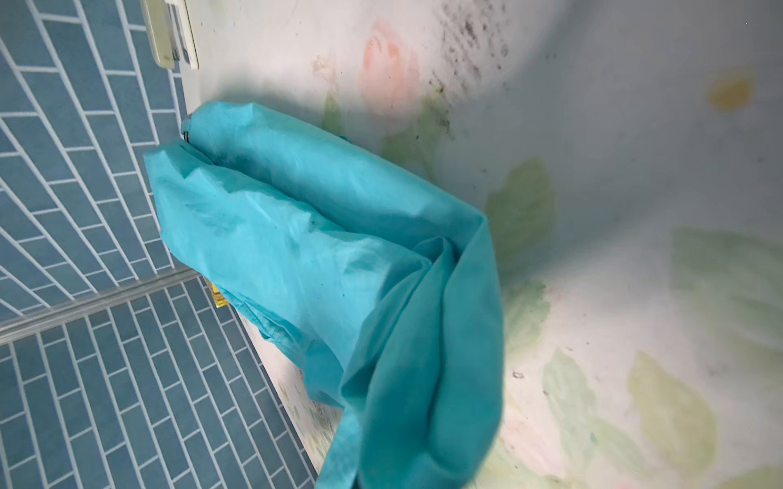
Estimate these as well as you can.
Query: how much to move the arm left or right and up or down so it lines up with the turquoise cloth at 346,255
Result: Depth aside, aligning with the turquoise cloth at 346,255 needs a move of 2.7cm to the left and 1.8cm up.
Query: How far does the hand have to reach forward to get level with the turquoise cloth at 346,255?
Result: Only counting the approach direction, the turquoise cloth at 346,255 is forward of the fingertip plane by 7.3cm.
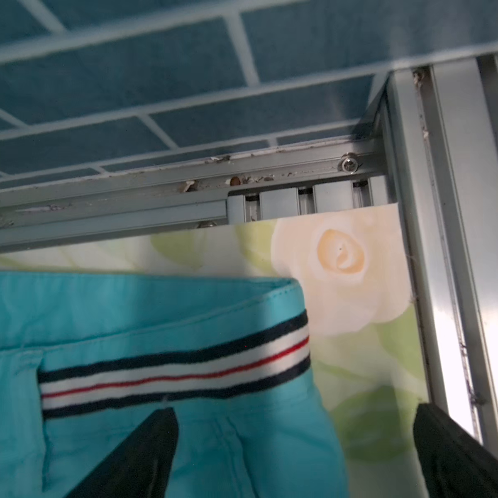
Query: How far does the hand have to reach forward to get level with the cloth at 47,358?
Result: Only counting the approach direction, the cloth at 47,358 is forward of the fingertip plane by 3.6cm.
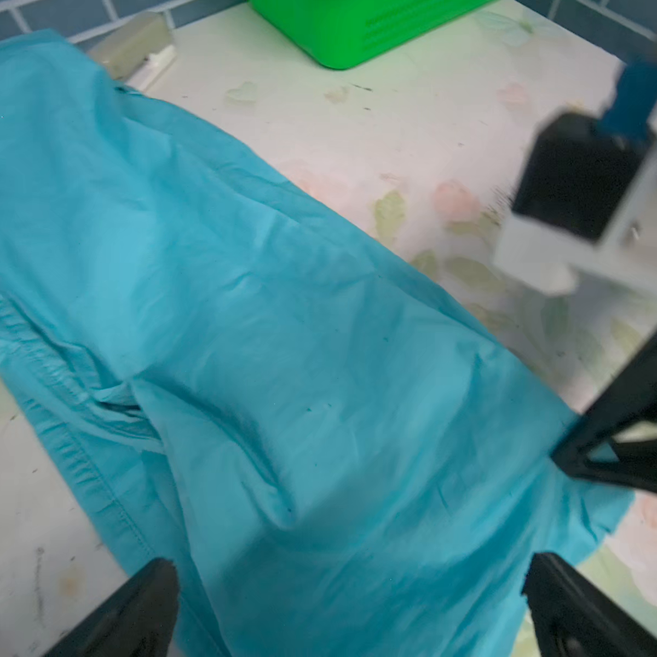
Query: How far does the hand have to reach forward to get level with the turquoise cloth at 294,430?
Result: Only counting the approach direction, the turquoise cloth at 294,430 is forward of the fingertip plane by 9.4cm.
